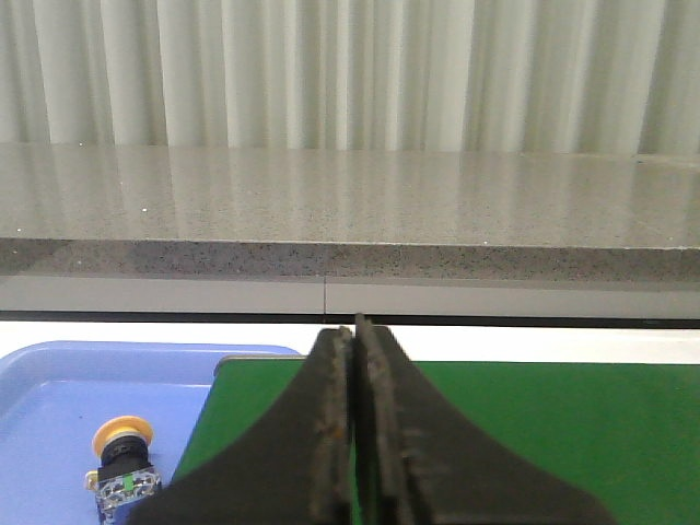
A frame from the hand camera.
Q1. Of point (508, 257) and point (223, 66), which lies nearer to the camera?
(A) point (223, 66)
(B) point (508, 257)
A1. B

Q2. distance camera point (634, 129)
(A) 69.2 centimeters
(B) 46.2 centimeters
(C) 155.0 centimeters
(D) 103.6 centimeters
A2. D

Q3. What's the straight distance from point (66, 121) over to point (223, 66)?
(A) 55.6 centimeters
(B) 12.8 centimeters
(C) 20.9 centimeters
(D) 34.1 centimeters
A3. D

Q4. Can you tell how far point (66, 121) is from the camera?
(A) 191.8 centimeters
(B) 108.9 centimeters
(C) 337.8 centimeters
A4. B

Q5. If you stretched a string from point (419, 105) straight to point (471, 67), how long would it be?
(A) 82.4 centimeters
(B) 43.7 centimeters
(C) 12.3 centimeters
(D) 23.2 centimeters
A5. C

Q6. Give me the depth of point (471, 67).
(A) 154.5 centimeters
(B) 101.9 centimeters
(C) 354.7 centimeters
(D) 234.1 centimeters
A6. B

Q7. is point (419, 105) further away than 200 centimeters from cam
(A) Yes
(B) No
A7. B

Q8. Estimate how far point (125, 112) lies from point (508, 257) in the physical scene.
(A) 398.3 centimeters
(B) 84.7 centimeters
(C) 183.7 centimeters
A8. B

